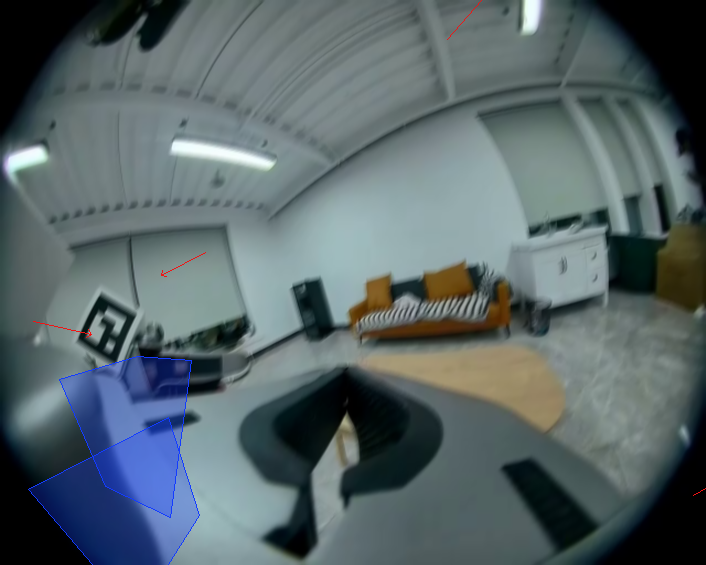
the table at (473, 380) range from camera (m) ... 0.48
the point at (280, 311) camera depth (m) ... 3.20
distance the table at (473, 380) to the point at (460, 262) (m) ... 1.68
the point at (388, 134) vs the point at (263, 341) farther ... point at (263, 341)
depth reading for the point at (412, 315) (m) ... 1.61
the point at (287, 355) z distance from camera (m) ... 2.40
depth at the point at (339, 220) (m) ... 2.52
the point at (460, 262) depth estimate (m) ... 1.77
